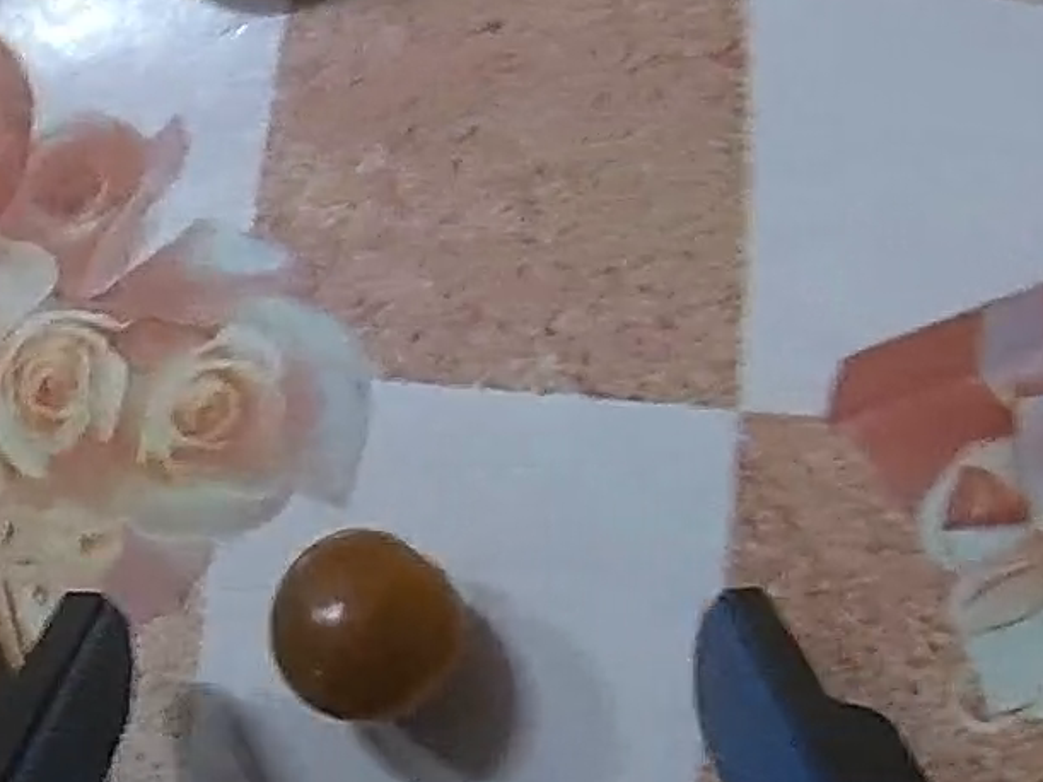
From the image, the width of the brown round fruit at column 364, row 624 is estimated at 2.1 cm.
